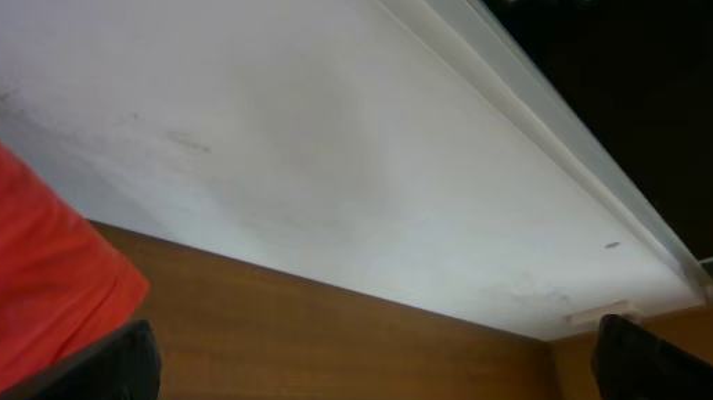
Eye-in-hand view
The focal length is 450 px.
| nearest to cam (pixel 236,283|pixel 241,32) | Pixel 241,32. |
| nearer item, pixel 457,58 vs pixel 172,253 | Pixel 457,58. |
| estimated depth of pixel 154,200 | 423 mm. |
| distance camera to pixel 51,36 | 260 mm. |
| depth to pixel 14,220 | 265 mm. |
